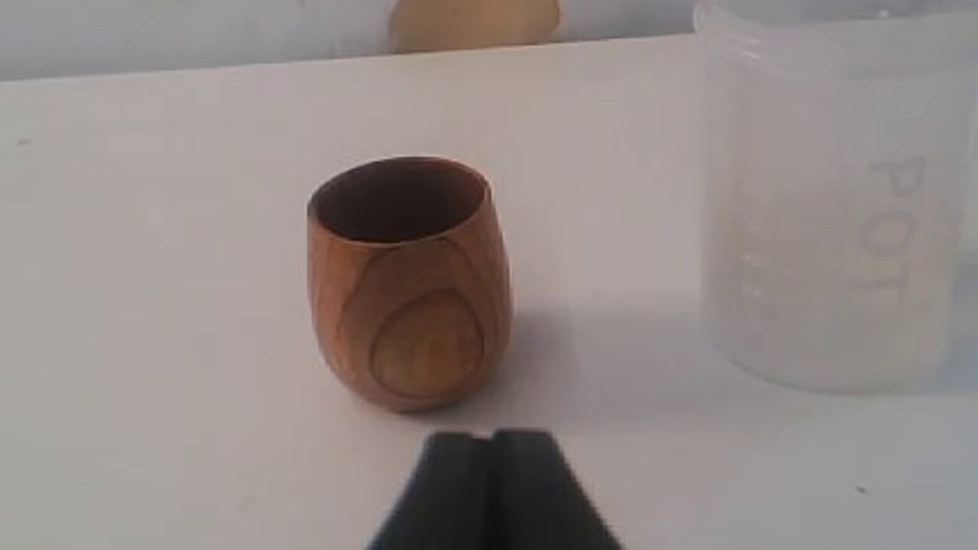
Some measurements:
### Scanning the image column by column from left to right, which do you reach first, the frosted cup at x=844, y=51 or the wooden cup at x=405, y=244?
the wooden cup

### If a robot sorting these two by position mixed up its rule and ordered them left-to-right instead of right-to-left, which comes first, the frosted cup at x=844, y=51 or the wooden cup at x=405, y=244?
the wooden cup

### Ranked by vertical place in the image, with rank 1 nearest the top edge, which of the frosted cup at x=844, y=51 or the wooden cup at x=405, y=244 has the higher-numbered rank?
the wooden cup

